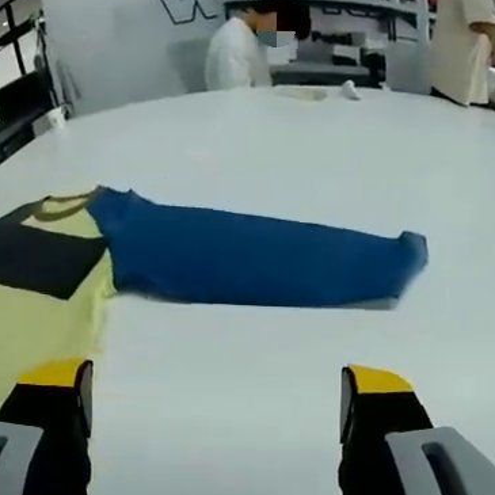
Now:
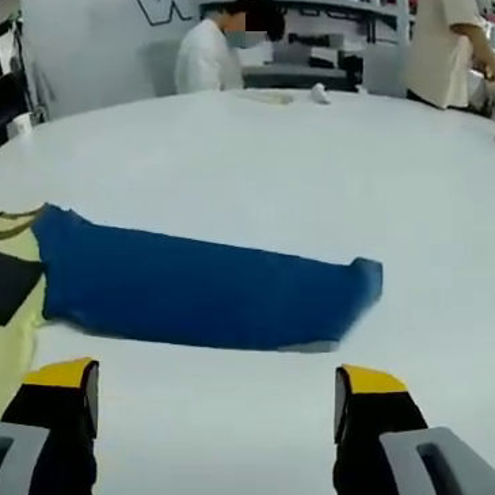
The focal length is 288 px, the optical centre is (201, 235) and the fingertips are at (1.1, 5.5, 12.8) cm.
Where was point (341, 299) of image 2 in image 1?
[392, 267]
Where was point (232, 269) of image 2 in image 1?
[292, 240]
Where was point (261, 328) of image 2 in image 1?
[324, 291]
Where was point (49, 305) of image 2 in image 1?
[118, 277]
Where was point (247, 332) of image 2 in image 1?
[312, 295]
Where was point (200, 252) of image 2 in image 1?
[260, 227]
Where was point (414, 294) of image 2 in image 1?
[455, 264]
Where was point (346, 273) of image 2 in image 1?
[395, 244]
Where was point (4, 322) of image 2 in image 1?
[67, 295]
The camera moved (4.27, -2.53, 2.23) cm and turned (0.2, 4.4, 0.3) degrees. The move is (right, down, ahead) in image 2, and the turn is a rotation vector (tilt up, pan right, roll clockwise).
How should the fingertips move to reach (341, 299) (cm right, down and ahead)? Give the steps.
In image 1: (392, 267)
Lens distortion: too large to triangulate
Estimated depth ≈ 21.4 cm
Right of the camera ≈ 11.6 cm
Down from the camera ≈ 5.4 cm
From the fingertips = (right, down, depth) − fingertips = (11.6, 5.4, 21.4) − (1.1, 5.5, 12.8) = (10.5, -0.1, 8.6) cm
Is that point where the fingertips would close? no
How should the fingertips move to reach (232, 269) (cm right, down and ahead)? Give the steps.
In image 1: (292, 240)
Lens distortion: too large to triangulate
Estimated depth ≈ 26.3 cm
Right of the camera = (x − centre x) × depth ÷ focal length = (232 − 201) × 26.3 ÷ 288 = 2.8 cm
Down from the camera = (y − centre y) × depth ÷ focal length = (269 − 235) × 26.3 ÷ 288 = 3.1 cm
From the fingertips = (right, down, depth) − fingertips = (2.8, 3.1, 26.3) − (1.1, 5.5, 12.8) = (1.7, -2.4, 13.5) cm
Is that point where the fingertips would close? no
